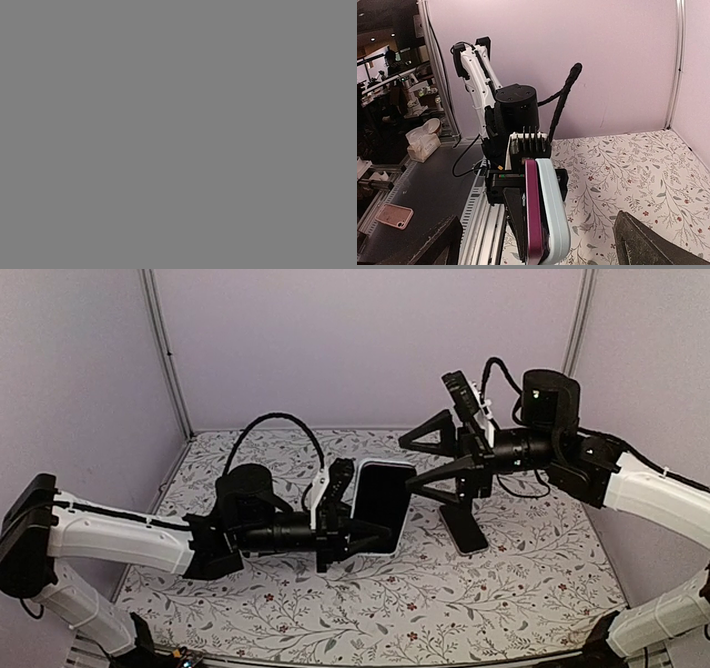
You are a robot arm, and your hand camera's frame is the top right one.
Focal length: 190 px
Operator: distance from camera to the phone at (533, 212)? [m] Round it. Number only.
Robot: 0.10
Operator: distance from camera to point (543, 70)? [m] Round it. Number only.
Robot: 0.69
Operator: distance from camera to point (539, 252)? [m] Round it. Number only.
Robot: 0.08
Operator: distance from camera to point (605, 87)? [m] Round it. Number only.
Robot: 0.71
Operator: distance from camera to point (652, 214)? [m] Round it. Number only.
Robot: 0.40
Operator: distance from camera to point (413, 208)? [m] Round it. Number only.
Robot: 0.51
